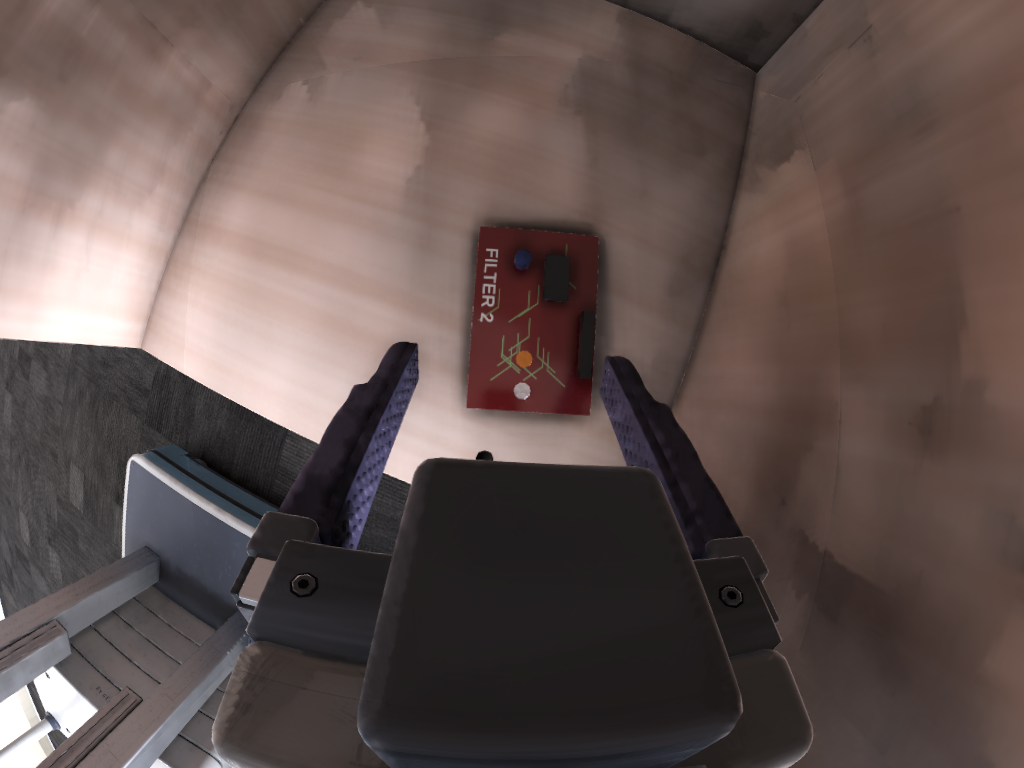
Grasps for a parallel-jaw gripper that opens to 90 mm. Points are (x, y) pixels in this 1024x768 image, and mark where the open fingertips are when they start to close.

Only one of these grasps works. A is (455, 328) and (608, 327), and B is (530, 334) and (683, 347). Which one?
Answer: A

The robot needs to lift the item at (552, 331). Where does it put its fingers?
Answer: [[449, 313], [613, 327]]

